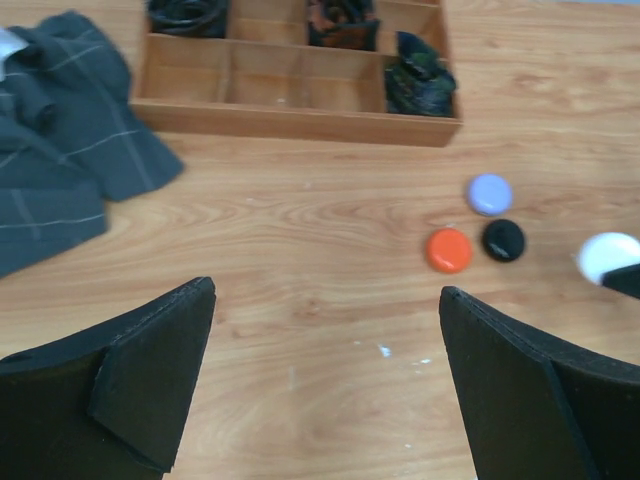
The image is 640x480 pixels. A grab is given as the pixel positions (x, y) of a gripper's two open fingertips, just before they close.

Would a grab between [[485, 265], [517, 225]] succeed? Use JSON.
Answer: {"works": true}

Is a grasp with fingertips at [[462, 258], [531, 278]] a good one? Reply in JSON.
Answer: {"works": false, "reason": "slips"}

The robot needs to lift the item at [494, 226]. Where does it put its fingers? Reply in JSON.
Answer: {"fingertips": [[465, 231], [532, 250]]}

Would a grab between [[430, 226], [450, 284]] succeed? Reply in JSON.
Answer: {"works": true}

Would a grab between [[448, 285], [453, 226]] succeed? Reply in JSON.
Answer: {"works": true}

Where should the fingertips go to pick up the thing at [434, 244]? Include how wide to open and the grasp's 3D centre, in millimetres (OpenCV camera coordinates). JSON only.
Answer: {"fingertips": [[424, 228], [465, 280]], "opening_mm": 69, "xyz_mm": [127, 11, 418]}

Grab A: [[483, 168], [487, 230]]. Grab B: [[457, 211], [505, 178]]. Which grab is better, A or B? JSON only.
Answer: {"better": "B", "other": "blocked"}

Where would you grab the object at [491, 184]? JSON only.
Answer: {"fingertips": [[450, 204], [518, 192]]}

